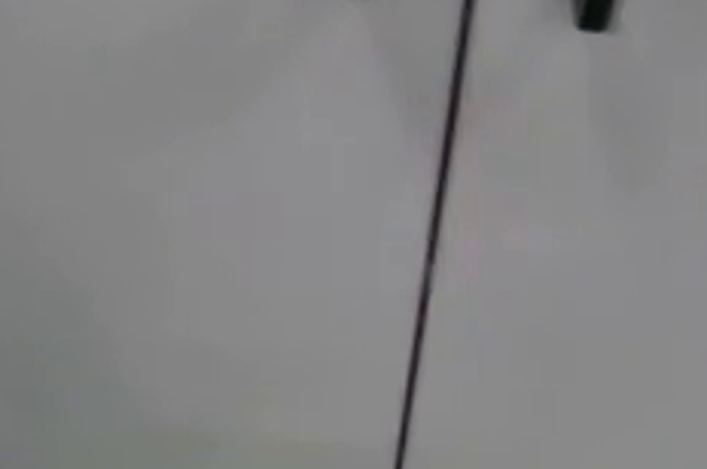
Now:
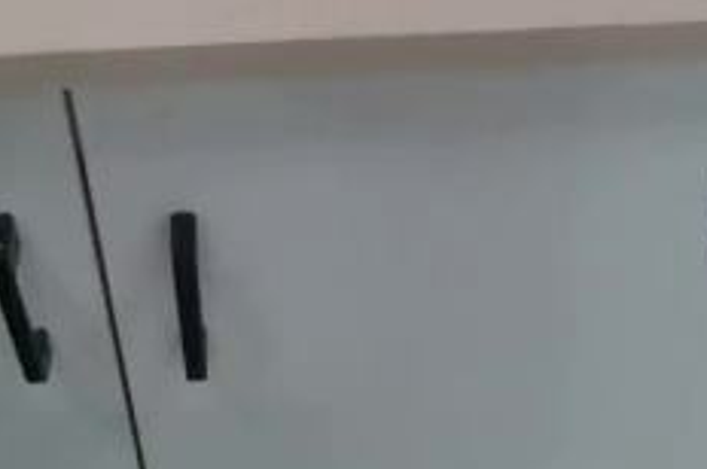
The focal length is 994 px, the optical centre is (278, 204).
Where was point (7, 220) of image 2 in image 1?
out of view
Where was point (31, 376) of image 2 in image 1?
out of view
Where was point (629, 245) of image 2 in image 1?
out of view
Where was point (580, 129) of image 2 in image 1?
out of view
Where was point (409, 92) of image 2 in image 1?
out of view
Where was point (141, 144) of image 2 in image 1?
out of view
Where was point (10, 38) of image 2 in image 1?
out of view
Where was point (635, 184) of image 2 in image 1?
out of view
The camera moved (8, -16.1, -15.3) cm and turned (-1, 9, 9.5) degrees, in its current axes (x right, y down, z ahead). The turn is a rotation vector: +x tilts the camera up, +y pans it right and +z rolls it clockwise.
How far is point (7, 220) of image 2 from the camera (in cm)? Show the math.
Same point in image 1: out of view, so can't triangulate
Depth ≈ 43.2 cm
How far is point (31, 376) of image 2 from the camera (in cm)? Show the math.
Same point in image 1: out of view, so can't triangulate
Depth ≈ 48.8 cm
